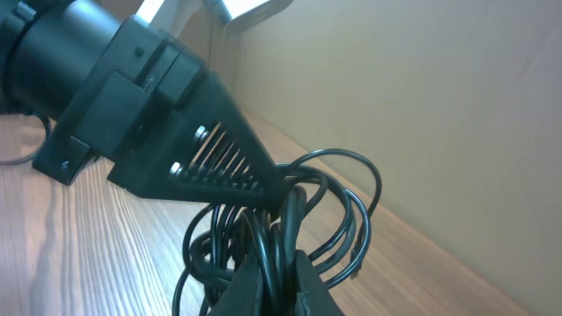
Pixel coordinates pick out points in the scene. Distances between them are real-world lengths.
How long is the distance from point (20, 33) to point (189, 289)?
15.53 inches

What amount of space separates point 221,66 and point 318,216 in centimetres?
69.8

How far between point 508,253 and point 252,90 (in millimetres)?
847

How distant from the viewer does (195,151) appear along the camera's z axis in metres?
0.137

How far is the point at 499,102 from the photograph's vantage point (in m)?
0.501

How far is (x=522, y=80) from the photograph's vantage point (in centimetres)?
47.2

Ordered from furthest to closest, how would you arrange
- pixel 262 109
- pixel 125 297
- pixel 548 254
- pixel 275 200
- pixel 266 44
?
pixel 262 109
pixel 266 44
pixel 548 254
pixel 125 297
pixel 275 200

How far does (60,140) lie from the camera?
98 millimetres

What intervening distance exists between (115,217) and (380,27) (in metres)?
0.660

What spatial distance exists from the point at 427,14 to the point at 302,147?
18.64 inches

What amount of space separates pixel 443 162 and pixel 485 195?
95mm

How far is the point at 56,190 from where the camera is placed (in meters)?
0.534

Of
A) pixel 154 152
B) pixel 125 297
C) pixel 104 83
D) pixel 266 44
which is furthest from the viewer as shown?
pixel 266 44

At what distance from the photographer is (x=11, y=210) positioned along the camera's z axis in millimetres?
476

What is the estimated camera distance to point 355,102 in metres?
0.727

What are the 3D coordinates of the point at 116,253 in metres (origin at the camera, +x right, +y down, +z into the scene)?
(-0.254, 0.149, 0.444)

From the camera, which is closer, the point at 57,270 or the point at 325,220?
the point at 57,270

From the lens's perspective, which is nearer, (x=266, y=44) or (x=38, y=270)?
(x=38, y=270)

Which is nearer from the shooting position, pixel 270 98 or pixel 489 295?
pixel 489 295

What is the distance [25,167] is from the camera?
0.571 metres

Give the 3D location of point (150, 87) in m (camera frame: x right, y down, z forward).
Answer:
(-0.048, -0.026, 0.107)

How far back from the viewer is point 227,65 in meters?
1.067

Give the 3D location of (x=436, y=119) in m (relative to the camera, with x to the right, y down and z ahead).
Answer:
(0.316, -0.079, 0.587)
